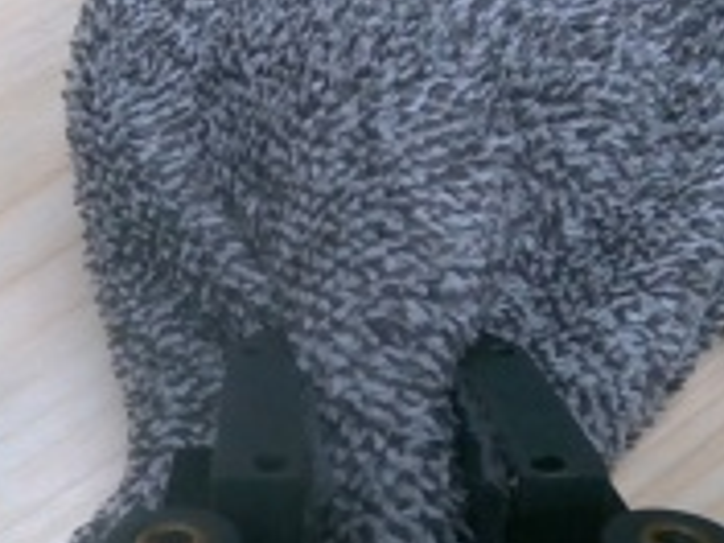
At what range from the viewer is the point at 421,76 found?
4.83 inches

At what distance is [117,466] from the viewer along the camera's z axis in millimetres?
127

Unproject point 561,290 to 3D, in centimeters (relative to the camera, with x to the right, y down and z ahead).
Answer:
(2.3, 0.2, 10.7)

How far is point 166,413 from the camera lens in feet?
0.313

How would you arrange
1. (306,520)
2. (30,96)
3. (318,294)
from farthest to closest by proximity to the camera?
(30,96) → (318,294) → (306,520)

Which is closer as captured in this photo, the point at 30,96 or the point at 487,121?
the point at 487,121

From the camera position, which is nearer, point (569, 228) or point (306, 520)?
point (306, 520)

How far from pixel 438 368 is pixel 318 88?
0.044 meters

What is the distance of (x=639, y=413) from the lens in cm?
10.0

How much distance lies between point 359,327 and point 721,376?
3.17 inches

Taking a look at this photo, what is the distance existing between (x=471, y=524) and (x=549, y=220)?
0.136ft

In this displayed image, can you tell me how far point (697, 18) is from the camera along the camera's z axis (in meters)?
0.136

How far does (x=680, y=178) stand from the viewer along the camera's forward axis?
11.8 centimetres

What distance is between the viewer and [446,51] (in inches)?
4.98

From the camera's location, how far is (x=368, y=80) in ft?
0.399

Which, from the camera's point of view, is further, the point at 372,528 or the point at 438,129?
the point at 438,129

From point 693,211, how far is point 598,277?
0.053 feet

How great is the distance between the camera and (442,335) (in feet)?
0.322

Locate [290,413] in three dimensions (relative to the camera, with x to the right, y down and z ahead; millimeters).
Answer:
(-7, 13, 83)

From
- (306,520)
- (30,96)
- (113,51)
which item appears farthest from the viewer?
(30,96)

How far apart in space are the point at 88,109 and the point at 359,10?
0.041m

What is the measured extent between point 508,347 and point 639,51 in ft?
0.182

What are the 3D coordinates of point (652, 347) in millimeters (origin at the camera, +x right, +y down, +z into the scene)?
(32, 9, 103)
